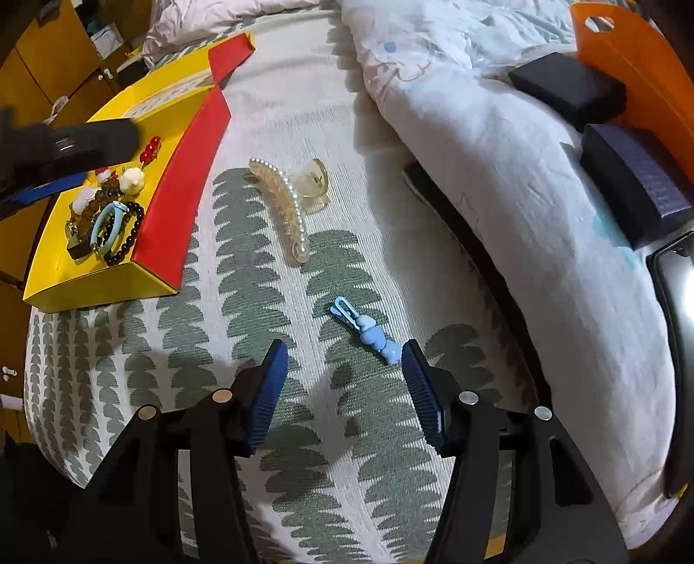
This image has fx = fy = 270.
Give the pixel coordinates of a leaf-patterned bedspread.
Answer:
(260,304)
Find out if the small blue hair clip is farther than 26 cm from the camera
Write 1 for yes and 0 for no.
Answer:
0
